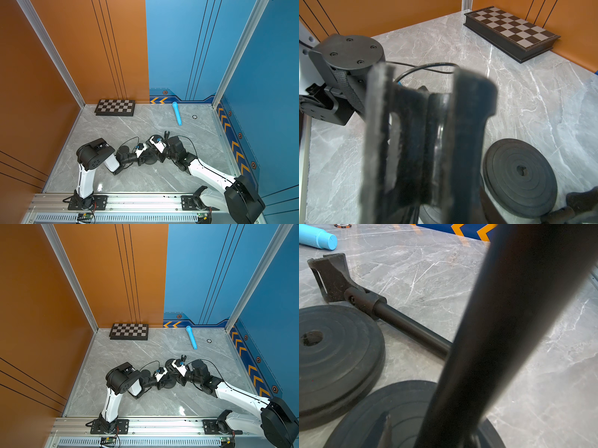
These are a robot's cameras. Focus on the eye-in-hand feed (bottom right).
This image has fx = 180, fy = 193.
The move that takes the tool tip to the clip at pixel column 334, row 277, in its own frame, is 3.9 inches to the left, 1.3 inches up and 5.2 inches forward.
